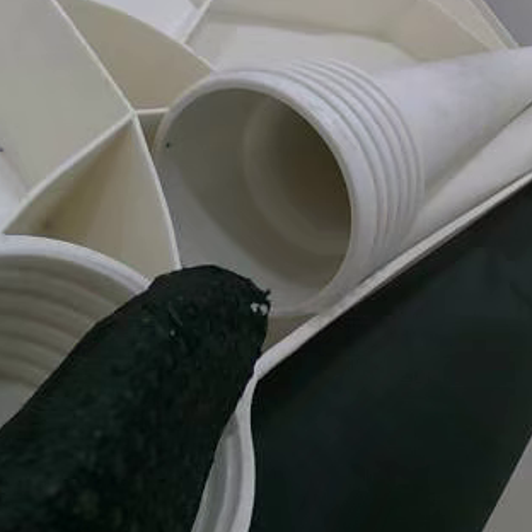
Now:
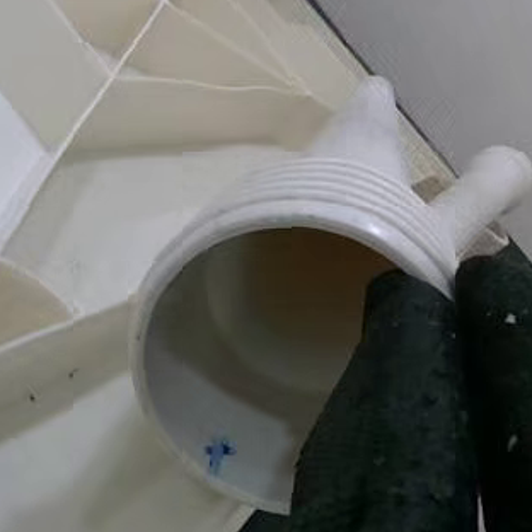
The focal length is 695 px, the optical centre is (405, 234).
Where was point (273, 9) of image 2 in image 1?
out of view
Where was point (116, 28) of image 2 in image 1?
out of view
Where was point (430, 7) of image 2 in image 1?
out of view
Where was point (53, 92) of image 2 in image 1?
out of view
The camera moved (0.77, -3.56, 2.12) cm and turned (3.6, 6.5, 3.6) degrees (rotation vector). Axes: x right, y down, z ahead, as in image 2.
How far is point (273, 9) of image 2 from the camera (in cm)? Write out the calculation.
Match in image 1: out of view, so can't triangulate
Depth by eye ≈ 48.2 cm
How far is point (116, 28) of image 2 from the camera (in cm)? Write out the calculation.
Match in image 1: out of view, so can't triangulate
Depth by eye ≈ 27.6 cm
